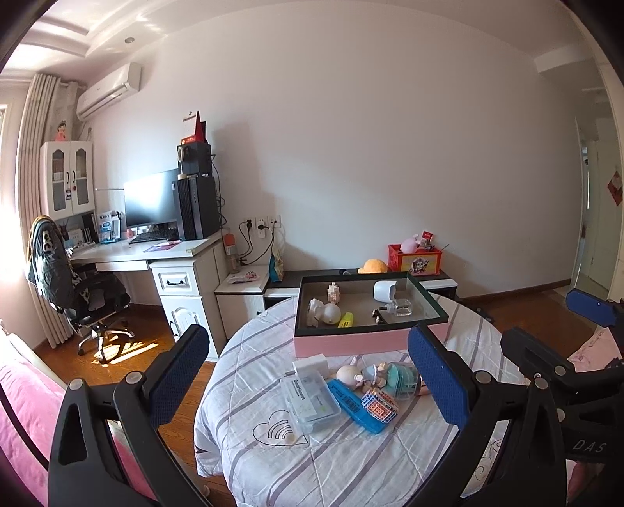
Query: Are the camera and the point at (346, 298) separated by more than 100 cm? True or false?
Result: false
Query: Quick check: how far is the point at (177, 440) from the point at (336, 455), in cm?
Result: Roughly 104.7 cm in a straight line.
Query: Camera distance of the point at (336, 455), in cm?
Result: Somewhere near 20.7 cm.
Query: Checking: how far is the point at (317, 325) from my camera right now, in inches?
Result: Roughly 18.7 in from the viewpoint.
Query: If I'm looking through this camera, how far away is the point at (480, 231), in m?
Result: Estimated at 1.562 m.
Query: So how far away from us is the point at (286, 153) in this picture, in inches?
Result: The point at (286, 153) sits about 58.3 in away.
